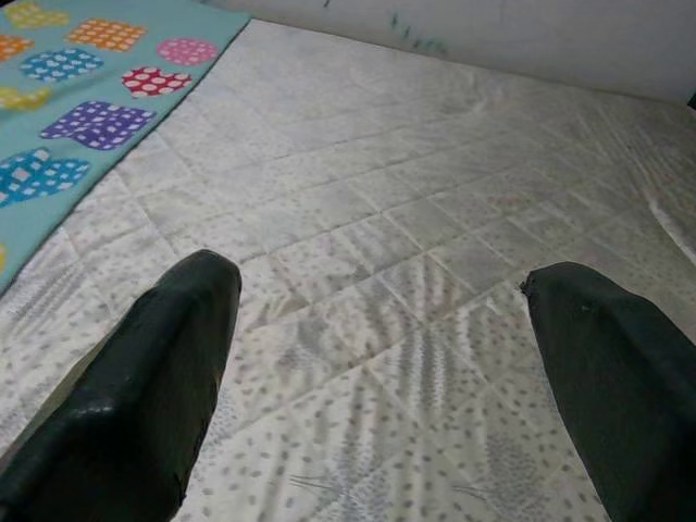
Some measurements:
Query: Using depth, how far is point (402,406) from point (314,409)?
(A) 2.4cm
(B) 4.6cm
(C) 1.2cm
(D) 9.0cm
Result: D
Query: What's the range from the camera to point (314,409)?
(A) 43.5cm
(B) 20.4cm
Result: A
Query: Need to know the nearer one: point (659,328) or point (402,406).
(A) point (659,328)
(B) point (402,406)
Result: A
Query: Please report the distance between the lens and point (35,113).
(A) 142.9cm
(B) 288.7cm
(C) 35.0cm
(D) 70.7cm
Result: D
